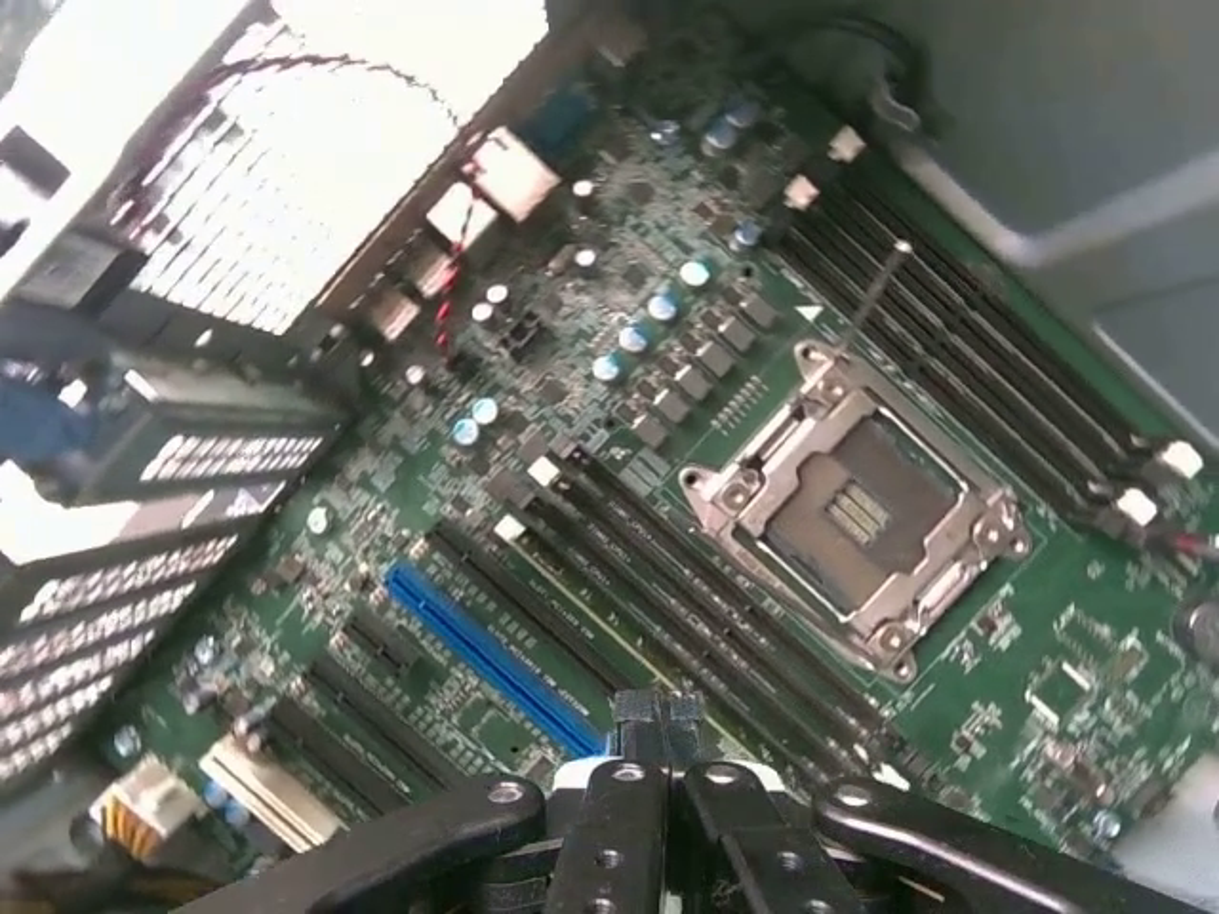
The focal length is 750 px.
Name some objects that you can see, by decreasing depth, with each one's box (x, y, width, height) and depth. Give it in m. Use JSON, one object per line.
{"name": "black RAM slot", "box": [522, 516, 320, 269], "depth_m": 0.248}
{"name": "silver CPU socket", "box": [680, 341, 350, 341], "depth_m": 0.247}
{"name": "black RAM slot", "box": [531, 499, 328, 272], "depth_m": 0.246}
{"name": "black RAM slot", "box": [556, 480, 318, 266], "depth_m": 0.245}
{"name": "black RAM slot", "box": [781, 232, 310, 288], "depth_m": 0.244}
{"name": "black RAM slot", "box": [560, 446, 326, 287], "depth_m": 0.243}
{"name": "black RAM slot", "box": [269, 699, 139, 116], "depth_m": 0.243}
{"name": "blue PCIe slot", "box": [387, 564, 217, 194], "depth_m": 0.242}
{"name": "black RAM slot", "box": [305, 655, 160, 135], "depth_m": 0.241}
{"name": "black RAM slot", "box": [798, 219, 311, 272], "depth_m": 0.241}
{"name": "black RAM slot", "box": [802, 194, 327, 286], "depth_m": 0.241}
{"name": "black RAM slot", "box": [343, 607, 78, 69], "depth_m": 0.240}
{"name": "black RAM slot", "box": [429, 520, 205, 179], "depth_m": 0.239}
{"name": "green motherboard", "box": [99, 15, 1120, 844], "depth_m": 0.239}
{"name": "silver capacitor", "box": [701, 118, 38, 40], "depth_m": 0.237}
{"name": "silver capacitor", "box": [404, 364, 25, 26], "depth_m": 0.235}
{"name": "silver capacitor", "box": [470, 301, 27, 28], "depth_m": 0.235}
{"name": "silver capacitor", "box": [571, 179, 25, 38], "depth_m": 0.233}
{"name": "silver capacitor", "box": [573, 248, 27, 30], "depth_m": 0.233}

